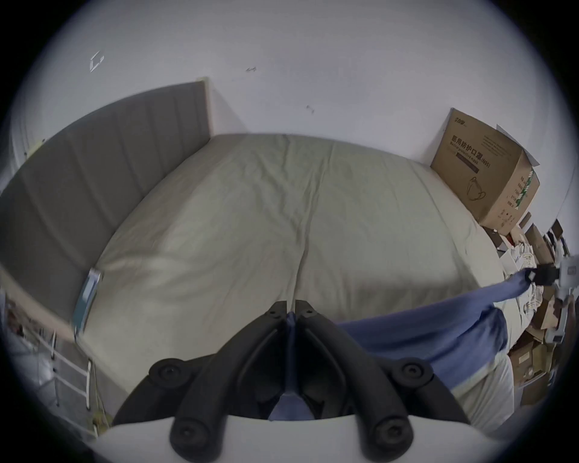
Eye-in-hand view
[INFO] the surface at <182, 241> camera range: 337 millimeters
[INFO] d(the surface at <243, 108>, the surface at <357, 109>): 649 millimeters
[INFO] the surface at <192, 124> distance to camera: 632 millimeters
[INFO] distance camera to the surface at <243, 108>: 798 millimeters
